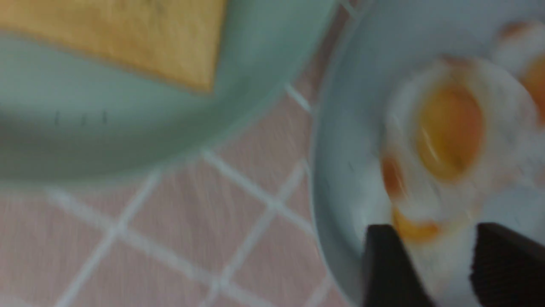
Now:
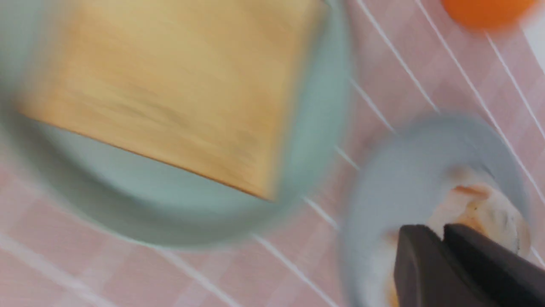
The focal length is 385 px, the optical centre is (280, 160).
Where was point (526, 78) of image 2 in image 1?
out of view
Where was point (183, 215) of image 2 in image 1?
[75, 128]
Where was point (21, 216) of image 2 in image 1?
out of view
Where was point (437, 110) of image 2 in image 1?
out of view
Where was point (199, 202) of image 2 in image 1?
[101, 105]
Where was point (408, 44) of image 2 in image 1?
out of view
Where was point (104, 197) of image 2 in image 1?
out of view
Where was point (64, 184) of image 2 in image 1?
out of view
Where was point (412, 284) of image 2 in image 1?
on the gripper
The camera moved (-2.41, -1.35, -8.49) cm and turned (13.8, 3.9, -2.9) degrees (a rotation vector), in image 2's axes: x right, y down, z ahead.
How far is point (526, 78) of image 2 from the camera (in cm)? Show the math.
In image 1: out of view, so can't triangulate
Depth by eye ~ 33.6 cm
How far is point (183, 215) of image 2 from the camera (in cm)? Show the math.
In image 1: (75, 128)
Lens distortion: small
Corrected for the turn = (75, 128) rotated by (-13.8, -3.9, 2.9) degrees = (38, 210)
Shift in x = 38 - 183 = -145 px
Pixels from centre = 38 - 280 = -242 px
Depth = (focal length * move right - pixels from centre * move ahead) / shift = (385 * (-2.41) - (-242) * (-8.49)) / (-145) = (-927.85 - 2054.58) / (-145) = -2982.43 / (-145) = 20.6 cm
